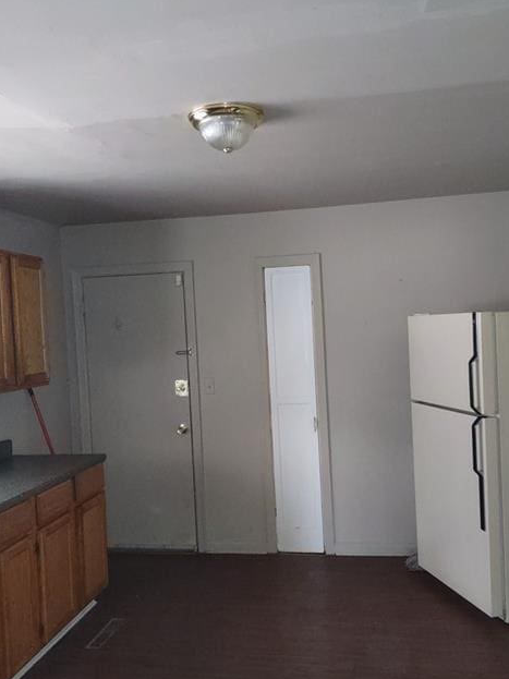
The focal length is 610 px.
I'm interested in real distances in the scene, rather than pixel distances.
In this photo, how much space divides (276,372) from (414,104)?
2.38m

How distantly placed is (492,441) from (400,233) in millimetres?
1551

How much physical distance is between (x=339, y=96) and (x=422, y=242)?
2.09 m

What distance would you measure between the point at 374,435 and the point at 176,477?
1.40 metres

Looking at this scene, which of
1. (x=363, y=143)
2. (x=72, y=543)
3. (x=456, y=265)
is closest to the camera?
(x=363, y=143)

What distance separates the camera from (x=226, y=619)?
3.29 meters

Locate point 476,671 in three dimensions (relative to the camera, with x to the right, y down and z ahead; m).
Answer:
(0.98, 1.46, 2.65)

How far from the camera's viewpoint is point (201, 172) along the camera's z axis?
9.76 ft

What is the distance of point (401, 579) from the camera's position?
144 inches

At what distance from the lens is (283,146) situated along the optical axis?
2.58m

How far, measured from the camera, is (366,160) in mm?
2883

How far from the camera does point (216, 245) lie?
4190mm

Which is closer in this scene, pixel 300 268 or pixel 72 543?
pixel 72 543

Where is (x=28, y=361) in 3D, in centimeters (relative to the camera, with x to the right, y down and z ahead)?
(-121, 12, 333)

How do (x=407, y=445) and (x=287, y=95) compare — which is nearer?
(x=287, y=95)

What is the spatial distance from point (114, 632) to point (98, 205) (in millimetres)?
2379

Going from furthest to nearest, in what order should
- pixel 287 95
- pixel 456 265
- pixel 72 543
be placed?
1. pixel 456 265
2. pixel 72 543
3. pixel 287 95

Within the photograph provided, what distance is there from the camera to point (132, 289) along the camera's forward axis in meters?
4.31

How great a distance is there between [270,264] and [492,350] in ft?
5.45

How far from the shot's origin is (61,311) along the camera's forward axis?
435cm

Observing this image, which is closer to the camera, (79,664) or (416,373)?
(79,664)

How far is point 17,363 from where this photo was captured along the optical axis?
324cm

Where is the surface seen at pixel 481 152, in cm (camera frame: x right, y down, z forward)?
(106, -88, 283)
